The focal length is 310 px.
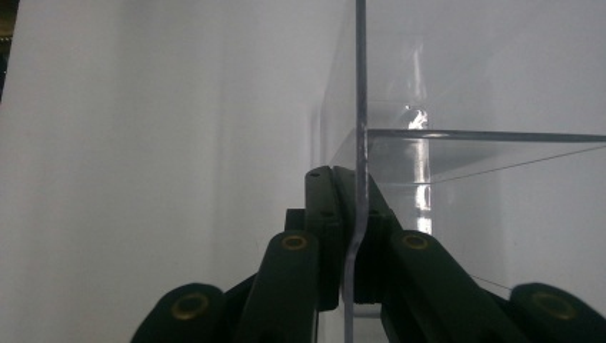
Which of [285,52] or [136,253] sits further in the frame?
[285,52]

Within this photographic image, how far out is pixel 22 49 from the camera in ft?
0.544

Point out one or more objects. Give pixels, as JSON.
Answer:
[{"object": "thin clear wall", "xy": [360, 107]}]

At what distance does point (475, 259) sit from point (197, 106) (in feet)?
0.570

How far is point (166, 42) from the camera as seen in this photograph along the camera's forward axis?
0.173m

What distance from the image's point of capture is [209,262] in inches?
6.25

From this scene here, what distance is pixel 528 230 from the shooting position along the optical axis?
0.174m

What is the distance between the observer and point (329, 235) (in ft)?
0.234

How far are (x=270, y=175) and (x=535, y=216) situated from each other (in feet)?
0.498

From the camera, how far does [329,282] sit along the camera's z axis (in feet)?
0.231

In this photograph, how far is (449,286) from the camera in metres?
0.056

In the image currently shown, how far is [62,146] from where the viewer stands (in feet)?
0.526

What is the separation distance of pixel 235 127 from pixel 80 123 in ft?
0.265

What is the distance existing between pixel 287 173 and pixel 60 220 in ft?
0.385

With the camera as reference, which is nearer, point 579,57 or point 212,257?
point 212,257

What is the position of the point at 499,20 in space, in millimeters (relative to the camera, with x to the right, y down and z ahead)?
(123, -94, 192)

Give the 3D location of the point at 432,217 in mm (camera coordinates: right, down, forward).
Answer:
(72, 26, 171)
